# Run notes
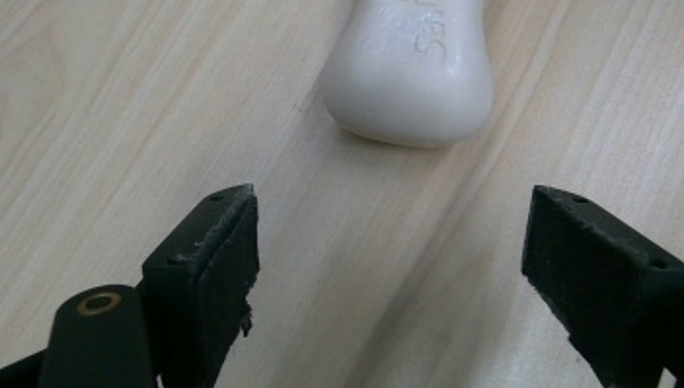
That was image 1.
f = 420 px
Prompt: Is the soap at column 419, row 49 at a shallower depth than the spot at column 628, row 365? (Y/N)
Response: N

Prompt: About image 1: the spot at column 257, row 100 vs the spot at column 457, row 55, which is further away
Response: the spot at column 257, row 100

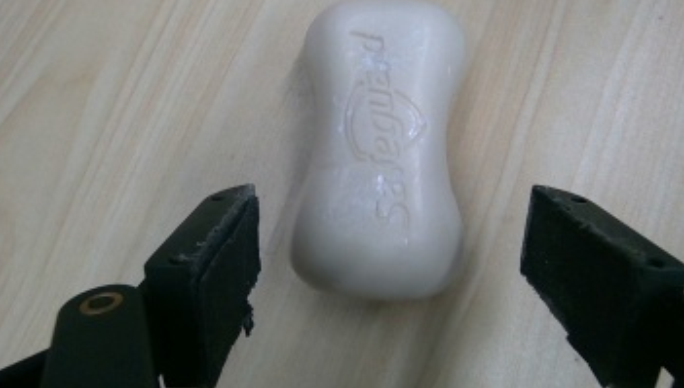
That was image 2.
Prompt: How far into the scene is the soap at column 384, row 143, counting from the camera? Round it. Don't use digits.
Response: twelve centimetres

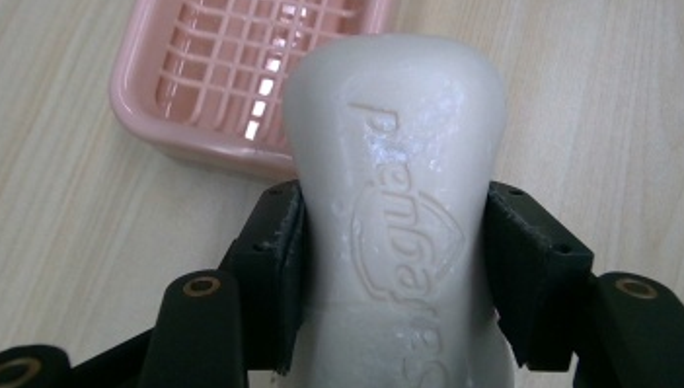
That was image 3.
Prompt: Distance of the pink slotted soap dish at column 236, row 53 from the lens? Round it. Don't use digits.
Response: sixteen centimetres

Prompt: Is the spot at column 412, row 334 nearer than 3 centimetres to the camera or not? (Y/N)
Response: N

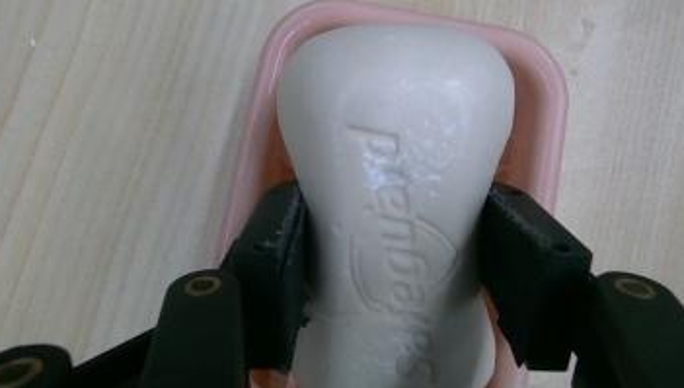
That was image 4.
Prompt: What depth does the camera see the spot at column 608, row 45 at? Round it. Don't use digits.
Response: fourteen centimetres

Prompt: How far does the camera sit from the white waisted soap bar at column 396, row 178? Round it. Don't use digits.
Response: eight centimetres

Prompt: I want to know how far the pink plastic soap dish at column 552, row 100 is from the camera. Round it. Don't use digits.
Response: eleven centimetres

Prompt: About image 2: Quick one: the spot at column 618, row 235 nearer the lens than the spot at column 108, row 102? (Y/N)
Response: Y

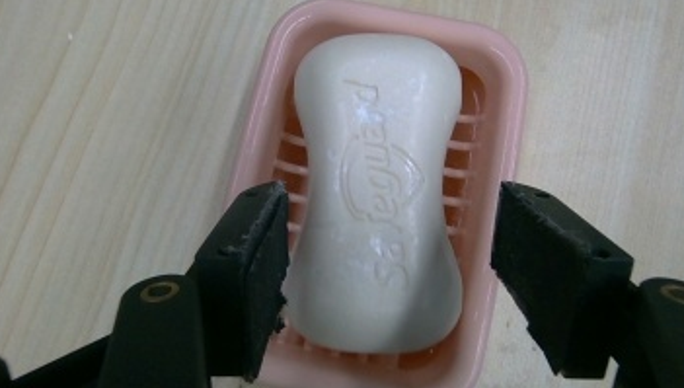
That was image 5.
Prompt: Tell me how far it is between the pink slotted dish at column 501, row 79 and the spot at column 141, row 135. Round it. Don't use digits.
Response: fourteen centimetres

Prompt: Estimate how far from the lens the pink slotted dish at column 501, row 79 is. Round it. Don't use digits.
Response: thirteen centimetres

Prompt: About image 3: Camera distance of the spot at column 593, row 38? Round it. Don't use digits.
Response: seventeen centimetres

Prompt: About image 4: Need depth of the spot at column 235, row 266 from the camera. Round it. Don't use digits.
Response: seven centimetres

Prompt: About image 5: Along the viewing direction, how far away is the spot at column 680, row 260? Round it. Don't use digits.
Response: fifteen centimetres

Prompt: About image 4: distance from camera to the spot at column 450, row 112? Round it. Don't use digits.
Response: eight centimetres

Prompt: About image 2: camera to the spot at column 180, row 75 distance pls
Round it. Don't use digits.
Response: sixteen centimetres

